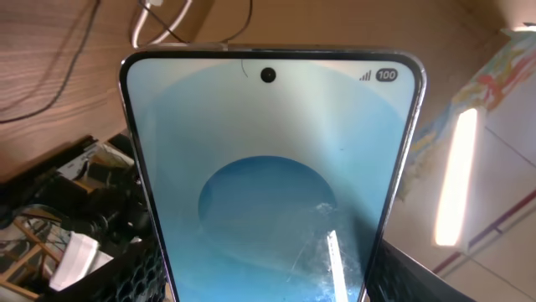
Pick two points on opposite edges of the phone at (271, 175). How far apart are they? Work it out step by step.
Real span ≈ 7.2 cm
Endpoints: (141, 175), (399, 175)
Apparent span = 399 - 141 = 258 px
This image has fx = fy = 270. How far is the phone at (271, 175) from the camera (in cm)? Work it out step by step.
Distance from the camera = focal length * real span / apparent span = 270 * 7.2 / 258 = 7.5 cm
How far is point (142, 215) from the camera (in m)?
0.451
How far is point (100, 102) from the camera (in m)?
0.533
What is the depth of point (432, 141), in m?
2.582
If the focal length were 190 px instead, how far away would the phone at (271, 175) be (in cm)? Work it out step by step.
Distance from the camera = focal length * real span / apparent span = 190 * 7.2 / 258 = 5.3 cm
